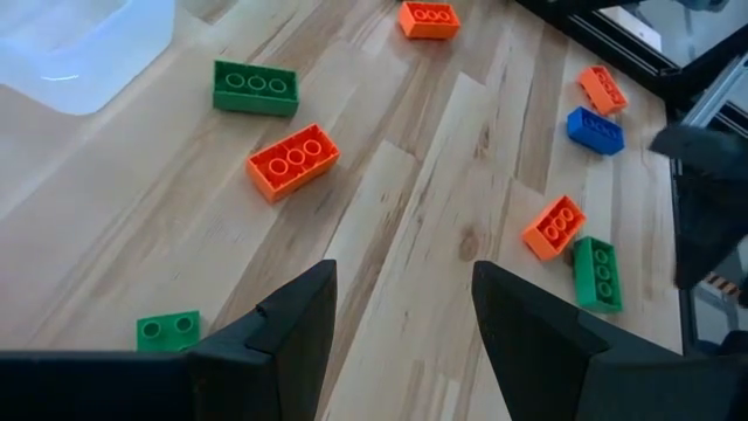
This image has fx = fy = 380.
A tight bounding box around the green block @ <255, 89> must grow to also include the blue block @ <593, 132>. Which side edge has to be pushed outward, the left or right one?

Right.

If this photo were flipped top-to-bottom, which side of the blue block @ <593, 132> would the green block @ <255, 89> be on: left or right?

Left.

